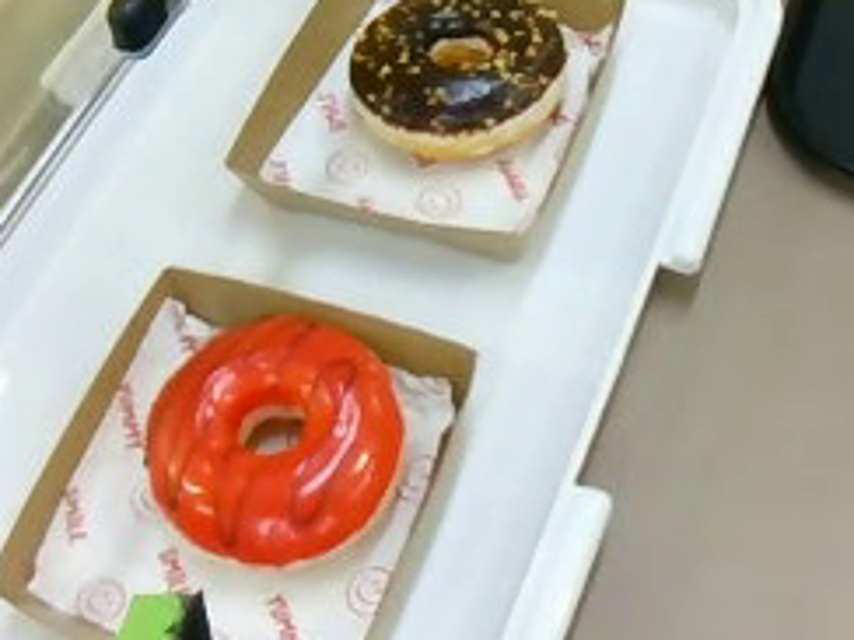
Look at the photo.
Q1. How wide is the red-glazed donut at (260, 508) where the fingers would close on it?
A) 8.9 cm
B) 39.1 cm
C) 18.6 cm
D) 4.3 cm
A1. A) 8.9 cm

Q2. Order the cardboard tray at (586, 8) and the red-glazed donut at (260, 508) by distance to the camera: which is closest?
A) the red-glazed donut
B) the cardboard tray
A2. A) the red-glazed donut

